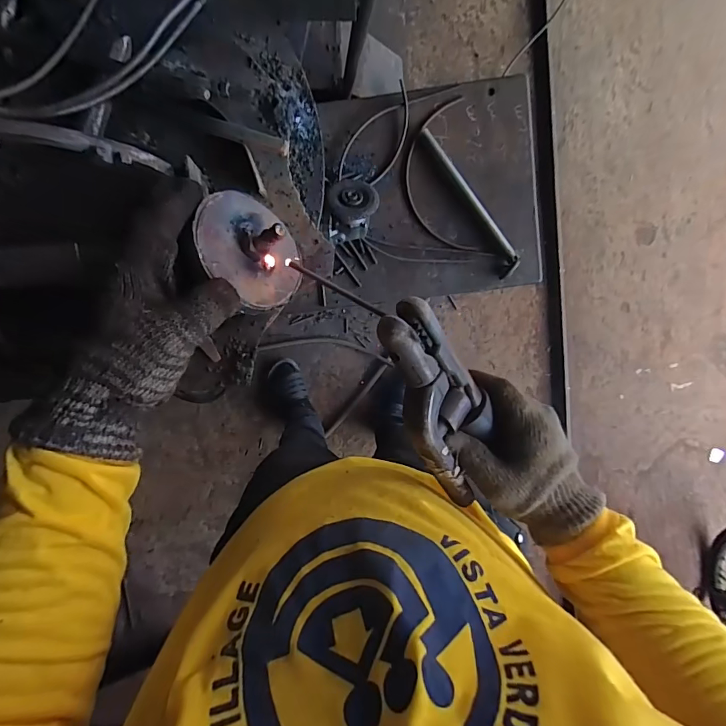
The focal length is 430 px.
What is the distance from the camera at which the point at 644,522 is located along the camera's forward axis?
4.389ft

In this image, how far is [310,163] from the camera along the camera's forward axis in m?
0.400

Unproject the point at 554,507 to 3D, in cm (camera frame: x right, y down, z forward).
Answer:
(14.9, 11.2, 33.2)

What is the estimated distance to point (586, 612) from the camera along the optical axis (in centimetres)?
32.2

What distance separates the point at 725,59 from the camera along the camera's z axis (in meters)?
1.240

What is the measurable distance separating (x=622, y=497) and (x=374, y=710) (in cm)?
139.4

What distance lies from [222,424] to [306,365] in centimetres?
30.5

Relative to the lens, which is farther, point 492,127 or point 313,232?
point 492,127

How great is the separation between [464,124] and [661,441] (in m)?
1.181

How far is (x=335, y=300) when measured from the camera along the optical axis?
2.326ft

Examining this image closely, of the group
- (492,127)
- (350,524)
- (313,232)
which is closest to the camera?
(350,524)

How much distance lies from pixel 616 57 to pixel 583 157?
0.940 ft

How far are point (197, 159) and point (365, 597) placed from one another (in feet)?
1.236

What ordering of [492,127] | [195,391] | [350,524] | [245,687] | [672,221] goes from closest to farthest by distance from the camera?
[245,687], [350,524], [492,127], [195,391], [672,221]

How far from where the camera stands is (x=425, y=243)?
69.7 centimetres

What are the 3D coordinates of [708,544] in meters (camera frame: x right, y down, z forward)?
(1.122, 0.589, 1.384)

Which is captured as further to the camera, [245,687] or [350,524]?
[350,524]

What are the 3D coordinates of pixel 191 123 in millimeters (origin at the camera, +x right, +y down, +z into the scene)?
(-150, -208, 372)

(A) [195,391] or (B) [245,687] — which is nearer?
(B) [245,687]

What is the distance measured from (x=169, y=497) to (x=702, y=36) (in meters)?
2.037

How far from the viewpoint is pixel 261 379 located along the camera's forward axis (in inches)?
48.29

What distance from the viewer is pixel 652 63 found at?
46.95 inches

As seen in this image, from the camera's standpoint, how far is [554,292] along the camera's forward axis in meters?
1.192
